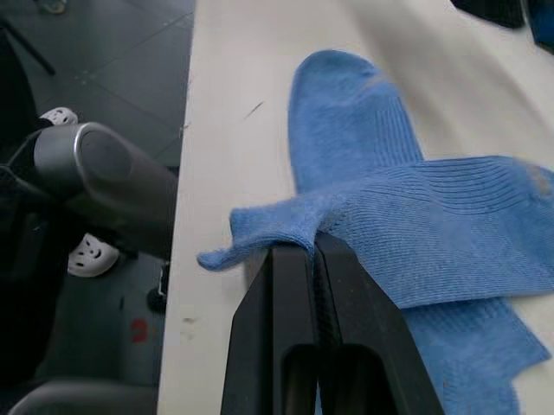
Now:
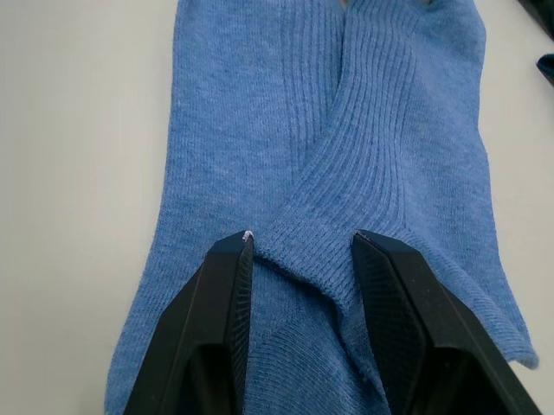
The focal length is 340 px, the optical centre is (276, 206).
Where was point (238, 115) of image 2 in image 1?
[337, 184]
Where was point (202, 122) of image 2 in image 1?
[315, 192]
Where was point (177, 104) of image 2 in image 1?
[297, 183]
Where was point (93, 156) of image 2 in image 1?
hidden
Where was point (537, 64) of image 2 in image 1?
out of view
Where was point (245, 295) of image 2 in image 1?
on the gripper
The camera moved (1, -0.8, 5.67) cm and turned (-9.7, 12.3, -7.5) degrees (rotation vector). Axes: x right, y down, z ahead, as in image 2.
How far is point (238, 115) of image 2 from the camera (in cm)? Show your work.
Same point in image 1: (337, 184)
Lens distortion: small
With the camera's turn undone = (337, 184) rotated by (9.7, -12.3, 7.5) degrees = (270, 129)
Parallax in x = 270 - 238 = 32 px
Pixels from centre = 270 - 276 = -6 px
Depth = (focal length * move right - pixels from centre * move ahead) / parallax = (340 * 1 - (-6) * 5.67) / 32 = (340 - (-34.02)) / 32 = 374.02 / 32 = 11.7 cm
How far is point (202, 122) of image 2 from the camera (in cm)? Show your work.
Same point in image 1: (315, 192)
Lens distortion: small
With the camera's turn undone = (315, 192) rotated by (9.7, -12.3, 7.5) degrees = (247, 134)
Parallax in x = 247 - 202 = 45 px
Pixels from centre = 247 - 276 = -29 px
Depth = (focal length * move right - pixels from centre * move ahead) / parallax = (340 * 1 - (-29) * 5.67) / 45 = (340 - (-164.43)) / 45 = 504.43 / 45 = 11.2 cm
